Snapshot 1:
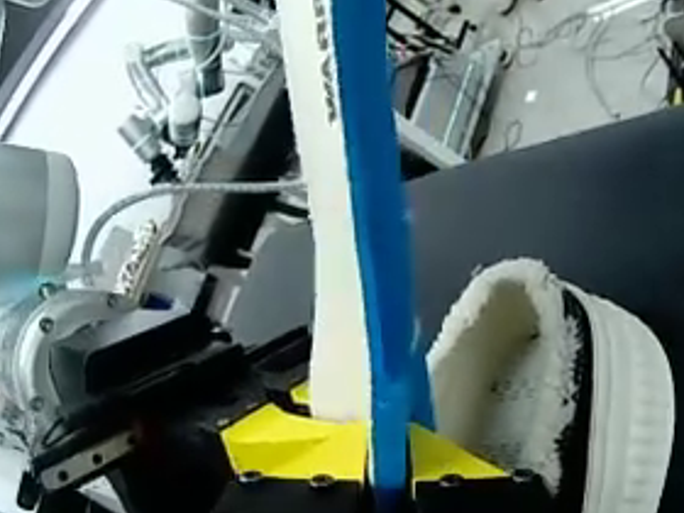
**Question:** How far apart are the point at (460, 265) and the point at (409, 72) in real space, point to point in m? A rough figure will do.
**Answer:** 1.6 meters

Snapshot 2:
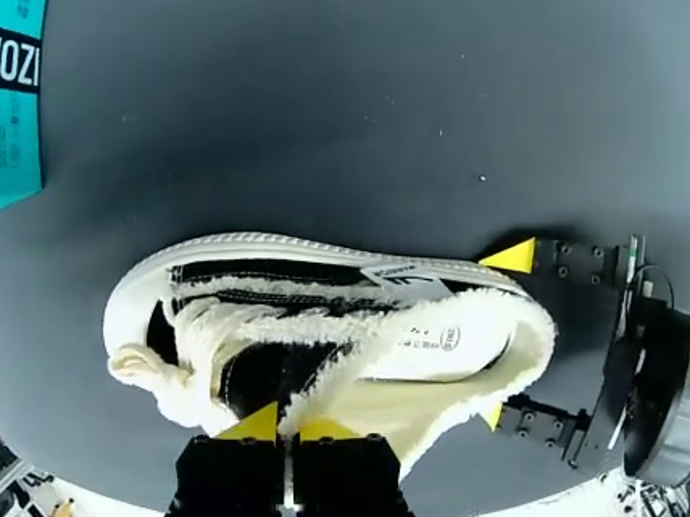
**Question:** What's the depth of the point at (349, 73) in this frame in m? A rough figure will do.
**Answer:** 0.2 meters

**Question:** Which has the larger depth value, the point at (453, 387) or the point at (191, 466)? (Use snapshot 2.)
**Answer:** the point at (453, 387)

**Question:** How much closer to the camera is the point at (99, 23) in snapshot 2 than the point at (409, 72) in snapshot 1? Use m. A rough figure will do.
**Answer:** 1.6 meters

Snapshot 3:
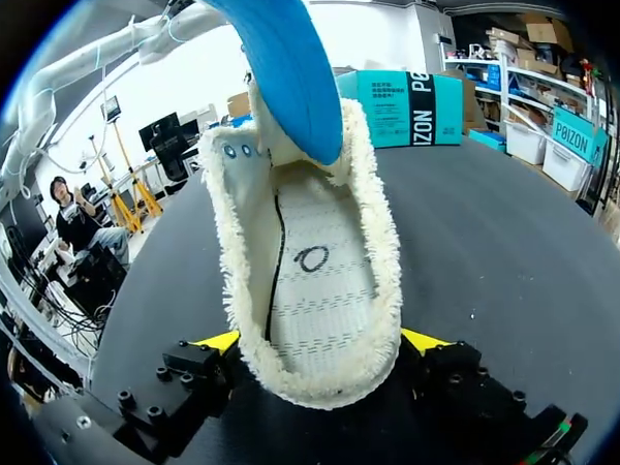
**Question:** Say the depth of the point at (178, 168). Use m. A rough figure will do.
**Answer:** 2.1 meters

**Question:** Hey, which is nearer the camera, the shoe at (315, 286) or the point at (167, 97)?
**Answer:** the shoe at (315, 286)

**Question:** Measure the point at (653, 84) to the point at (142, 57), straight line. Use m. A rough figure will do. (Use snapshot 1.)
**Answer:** 1.7 meters

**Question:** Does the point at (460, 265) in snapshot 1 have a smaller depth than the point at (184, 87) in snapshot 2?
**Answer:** no

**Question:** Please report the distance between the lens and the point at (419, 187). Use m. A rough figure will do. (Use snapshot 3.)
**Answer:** 0.2 meters

